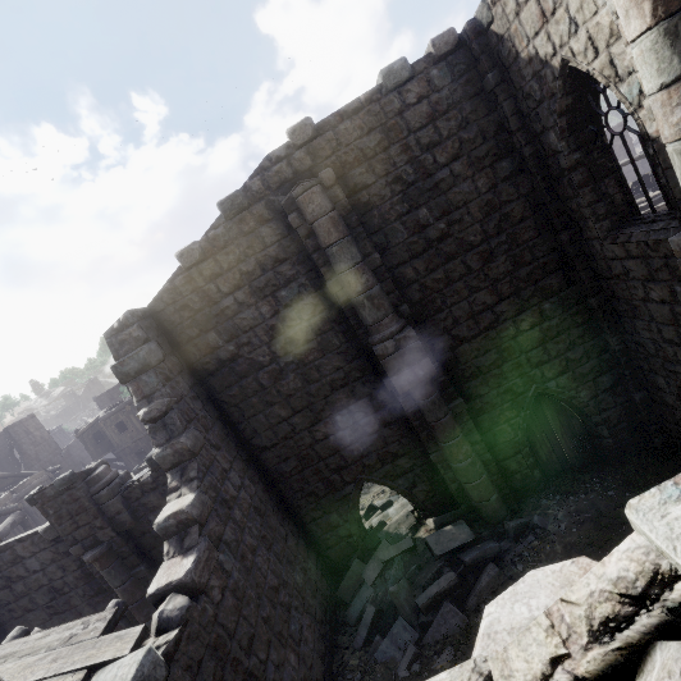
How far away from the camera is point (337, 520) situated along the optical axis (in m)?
10.9

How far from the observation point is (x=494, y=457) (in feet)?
34.4

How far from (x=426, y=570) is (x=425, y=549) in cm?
52

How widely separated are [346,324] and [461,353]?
2898 millimetres

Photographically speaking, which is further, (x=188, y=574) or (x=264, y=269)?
(x=264, y=269)

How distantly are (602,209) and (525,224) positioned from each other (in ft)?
5.37

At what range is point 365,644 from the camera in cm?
898

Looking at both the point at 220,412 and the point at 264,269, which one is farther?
the point at 220,412

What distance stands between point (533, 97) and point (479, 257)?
321cm

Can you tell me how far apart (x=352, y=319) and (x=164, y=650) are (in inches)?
263

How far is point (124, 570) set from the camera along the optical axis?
10761mm

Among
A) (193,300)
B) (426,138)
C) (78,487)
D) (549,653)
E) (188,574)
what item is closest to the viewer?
(549,653)

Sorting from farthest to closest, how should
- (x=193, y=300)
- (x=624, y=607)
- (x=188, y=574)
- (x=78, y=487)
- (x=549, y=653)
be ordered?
(x=78, y=487), (x=193, y=300), (x=188, y=574), (x=549, y=653), (x=624, y=607)

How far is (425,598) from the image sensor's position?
8.73 m

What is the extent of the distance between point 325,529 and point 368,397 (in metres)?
3.90

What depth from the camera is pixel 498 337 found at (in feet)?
32.2

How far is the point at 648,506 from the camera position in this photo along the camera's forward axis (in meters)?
1.29

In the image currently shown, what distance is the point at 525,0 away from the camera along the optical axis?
265 inches

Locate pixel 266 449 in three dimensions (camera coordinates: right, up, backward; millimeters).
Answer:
(-1893, -2812, -10500)

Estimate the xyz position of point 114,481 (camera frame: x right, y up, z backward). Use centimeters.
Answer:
(-597, -374, -1087)

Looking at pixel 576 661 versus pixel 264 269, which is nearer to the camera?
pixel 576 661

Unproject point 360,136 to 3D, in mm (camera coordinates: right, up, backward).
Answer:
(427, 4438, -8967)

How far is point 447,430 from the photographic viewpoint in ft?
31.7
